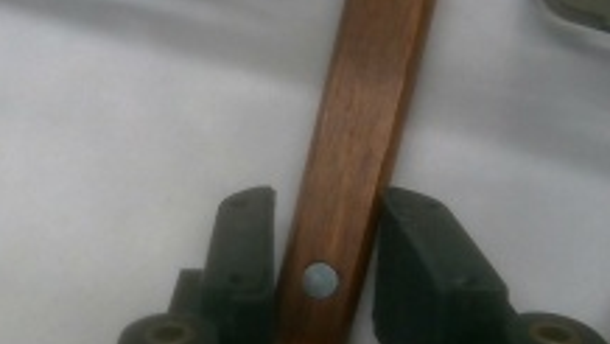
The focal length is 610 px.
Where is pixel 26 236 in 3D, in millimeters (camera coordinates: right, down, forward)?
(-55, 13, 117)

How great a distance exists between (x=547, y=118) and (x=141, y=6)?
0.082 metres

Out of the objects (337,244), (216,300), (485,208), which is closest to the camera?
(216,300)

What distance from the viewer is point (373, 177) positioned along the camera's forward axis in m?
0.092

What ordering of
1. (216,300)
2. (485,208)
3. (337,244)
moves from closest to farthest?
(216,300), (337,244), (485,208)

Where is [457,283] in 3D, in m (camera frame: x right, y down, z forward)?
(0.017, 0.013, 0.069)

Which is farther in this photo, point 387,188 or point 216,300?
point 387,188

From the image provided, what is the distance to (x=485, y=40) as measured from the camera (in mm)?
118

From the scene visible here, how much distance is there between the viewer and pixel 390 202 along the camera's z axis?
0.090 meters

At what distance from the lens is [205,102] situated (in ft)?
0.393

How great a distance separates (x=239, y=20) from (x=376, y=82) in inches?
1.58

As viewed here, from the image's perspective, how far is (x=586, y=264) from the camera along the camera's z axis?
10.9 cm

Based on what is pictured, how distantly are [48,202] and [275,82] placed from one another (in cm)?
5.1

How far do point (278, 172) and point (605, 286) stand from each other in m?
0.061

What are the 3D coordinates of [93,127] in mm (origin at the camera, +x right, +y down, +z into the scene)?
(-43, -9, 121)

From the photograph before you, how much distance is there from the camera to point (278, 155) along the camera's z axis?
0.117m

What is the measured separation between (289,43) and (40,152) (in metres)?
0.055

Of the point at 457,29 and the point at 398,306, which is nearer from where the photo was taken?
the point at 398,306

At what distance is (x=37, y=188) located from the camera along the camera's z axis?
119mm

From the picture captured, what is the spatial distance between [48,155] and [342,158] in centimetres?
6.3

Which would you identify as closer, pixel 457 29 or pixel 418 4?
pixel 418 4

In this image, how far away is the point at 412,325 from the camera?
0.248 feet

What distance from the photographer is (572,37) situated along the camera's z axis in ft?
0.384
